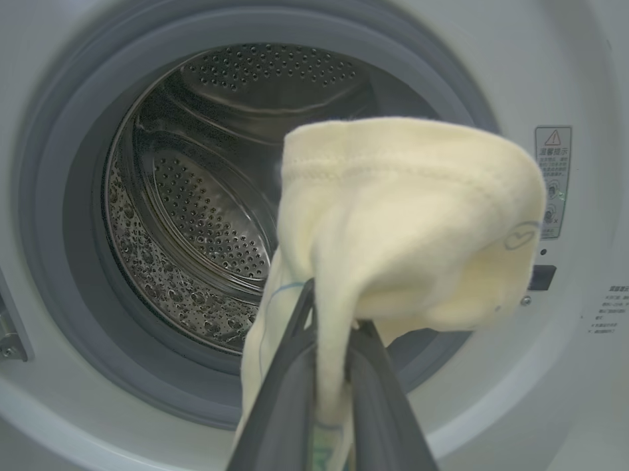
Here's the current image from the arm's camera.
Which of point column 74, row 120 and the seal seen at column 72, row 296 is at the greater distance from the camera?
The seal seen at column 72, row 296.

So how far away from us is point column 79, row 129 in this picture?
193 mm.

Is distance camera to point column 12, row 103 smaller than 300 mm? Return a boolean.
True

In this image, is point column 222, row 422 over 470 mm away from the camera? Return a boolean.
False

What's the depth to point column 98, row 337?
252 mm.

